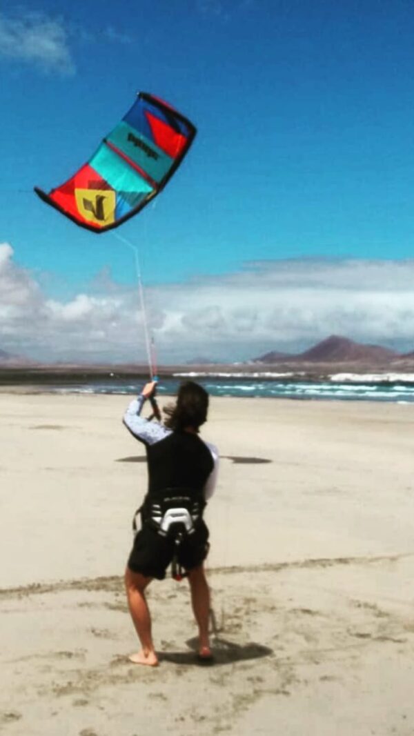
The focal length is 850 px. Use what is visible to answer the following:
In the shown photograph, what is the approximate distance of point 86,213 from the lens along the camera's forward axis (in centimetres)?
841

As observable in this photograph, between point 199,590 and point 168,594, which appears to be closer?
point 199,590

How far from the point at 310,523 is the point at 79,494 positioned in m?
2.82

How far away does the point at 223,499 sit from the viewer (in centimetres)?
989

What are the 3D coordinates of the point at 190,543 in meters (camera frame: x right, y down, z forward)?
(-0.09, 0.96, 4.64)

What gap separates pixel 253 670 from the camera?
15.7 ft

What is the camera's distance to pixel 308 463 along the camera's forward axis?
1324 centimetres

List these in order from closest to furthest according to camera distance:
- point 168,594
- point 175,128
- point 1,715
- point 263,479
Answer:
point 1,715
point 168,594
point 175,128
point 263,479

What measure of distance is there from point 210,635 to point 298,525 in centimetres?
336

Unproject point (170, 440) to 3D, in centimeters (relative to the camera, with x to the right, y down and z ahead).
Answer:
(-20, 40, 462)

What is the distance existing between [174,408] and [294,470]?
789cm

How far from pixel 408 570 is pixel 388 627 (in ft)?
5.11

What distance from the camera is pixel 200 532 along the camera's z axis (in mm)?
4676

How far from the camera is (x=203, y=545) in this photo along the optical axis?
186 inches

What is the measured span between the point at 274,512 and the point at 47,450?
228 inches

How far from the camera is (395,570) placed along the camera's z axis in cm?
709

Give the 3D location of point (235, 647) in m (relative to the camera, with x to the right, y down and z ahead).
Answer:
(0.18, 1.71, 5.20)

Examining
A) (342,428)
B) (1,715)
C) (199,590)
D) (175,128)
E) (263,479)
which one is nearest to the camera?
(1,715)

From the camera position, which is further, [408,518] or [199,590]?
[408,518]

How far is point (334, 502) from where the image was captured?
392 inches

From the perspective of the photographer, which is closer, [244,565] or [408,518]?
[244,565]

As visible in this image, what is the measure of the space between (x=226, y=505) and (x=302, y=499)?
1.05 meters

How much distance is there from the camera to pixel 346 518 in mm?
9078
